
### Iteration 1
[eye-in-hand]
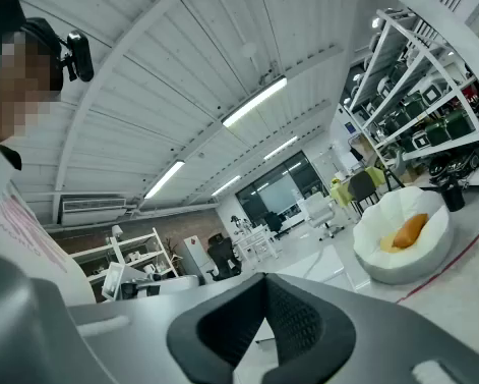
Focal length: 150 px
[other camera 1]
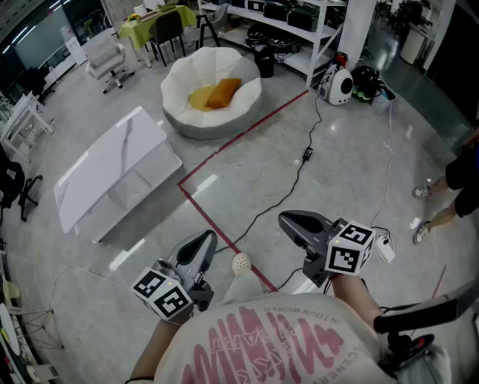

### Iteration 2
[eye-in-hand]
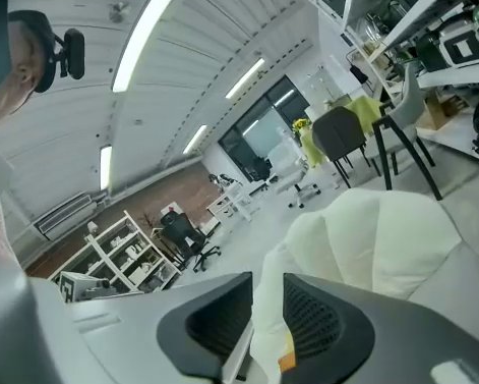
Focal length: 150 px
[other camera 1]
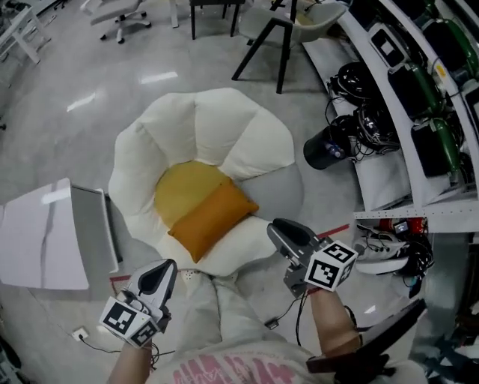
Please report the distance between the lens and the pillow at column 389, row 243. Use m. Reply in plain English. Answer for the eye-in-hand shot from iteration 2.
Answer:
The pillow at column 389, row 243 sits about 0.29 m away.
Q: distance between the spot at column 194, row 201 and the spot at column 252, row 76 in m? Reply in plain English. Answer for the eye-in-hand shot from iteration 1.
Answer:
That's roughly 4.21 m.
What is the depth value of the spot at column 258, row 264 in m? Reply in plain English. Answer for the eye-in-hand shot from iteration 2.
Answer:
The spot at column 258, row 264 sits about 1.57 m away.
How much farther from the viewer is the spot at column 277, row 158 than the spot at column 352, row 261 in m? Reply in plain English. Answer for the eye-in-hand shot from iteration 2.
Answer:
Approximately 1.79 m.
